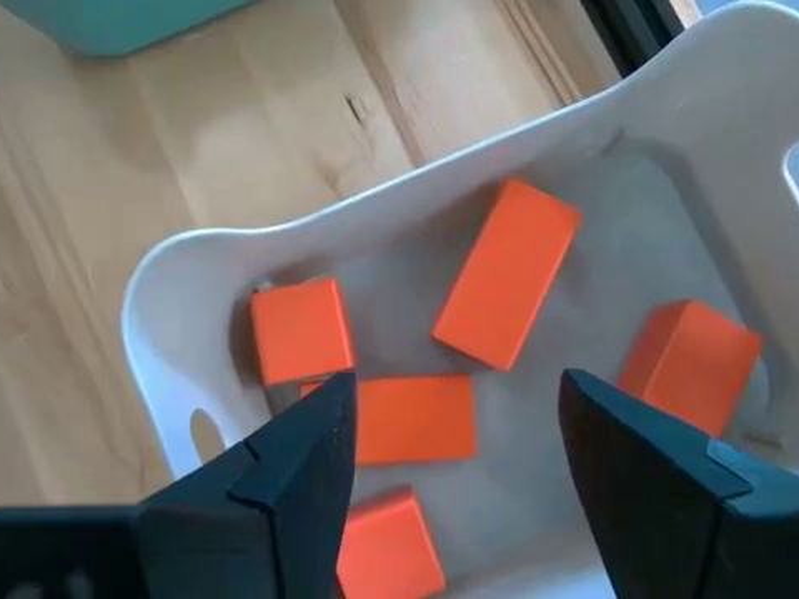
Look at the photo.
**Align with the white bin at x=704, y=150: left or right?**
right

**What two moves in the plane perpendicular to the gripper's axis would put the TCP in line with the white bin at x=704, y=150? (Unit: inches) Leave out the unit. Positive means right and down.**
(3.7, -1.5)

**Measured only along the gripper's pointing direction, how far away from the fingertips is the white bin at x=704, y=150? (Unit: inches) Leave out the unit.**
4.1

